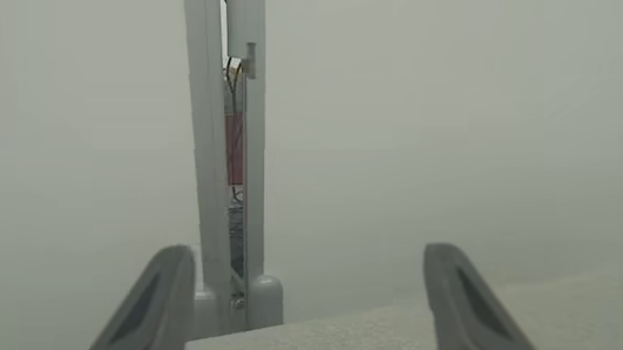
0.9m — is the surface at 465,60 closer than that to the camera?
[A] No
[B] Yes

[B]

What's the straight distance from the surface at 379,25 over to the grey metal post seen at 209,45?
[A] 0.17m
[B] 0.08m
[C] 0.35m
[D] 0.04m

[A]

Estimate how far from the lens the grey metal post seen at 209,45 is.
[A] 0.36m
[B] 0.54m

[B]

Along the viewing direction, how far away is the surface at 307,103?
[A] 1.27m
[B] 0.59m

[B]

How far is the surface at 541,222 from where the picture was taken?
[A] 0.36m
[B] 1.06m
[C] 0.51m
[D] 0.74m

[D]

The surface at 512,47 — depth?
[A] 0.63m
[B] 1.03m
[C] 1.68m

[A]

